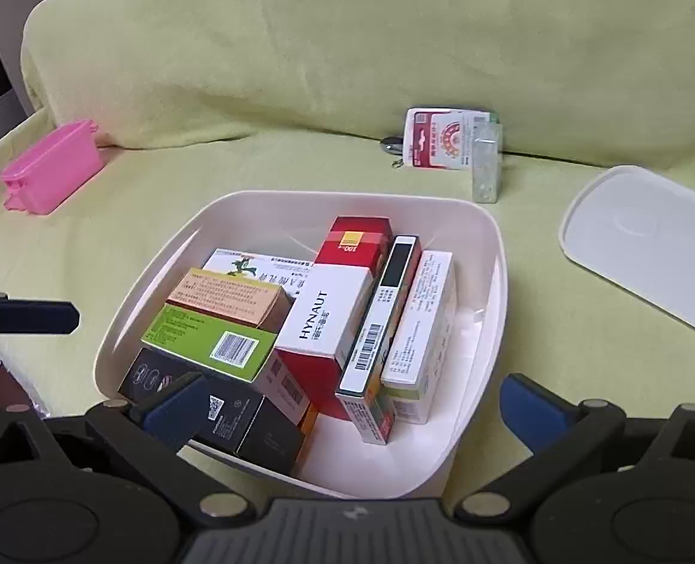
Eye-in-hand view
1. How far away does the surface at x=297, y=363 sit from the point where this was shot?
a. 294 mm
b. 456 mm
a.
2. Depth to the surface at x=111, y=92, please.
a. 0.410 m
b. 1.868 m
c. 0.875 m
c.
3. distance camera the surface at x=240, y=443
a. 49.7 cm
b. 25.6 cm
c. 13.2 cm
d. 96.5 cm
b.
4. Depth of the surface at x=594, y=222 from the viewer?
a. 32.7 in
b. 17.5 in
b.
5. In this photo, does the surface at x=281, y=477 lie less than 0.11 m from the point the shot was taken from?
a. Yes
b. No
b.
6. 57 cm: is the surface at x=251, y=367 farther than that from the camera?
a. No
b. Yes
a.
